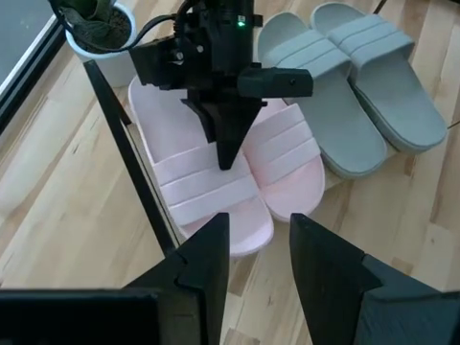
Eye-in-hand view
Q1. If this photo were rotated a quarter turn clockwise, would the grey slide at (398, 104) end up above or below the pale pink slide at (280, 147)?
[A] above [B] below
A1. B

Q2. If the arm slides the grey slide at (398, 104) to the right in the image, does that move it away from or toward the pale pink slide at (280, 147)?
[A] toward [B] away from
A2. B

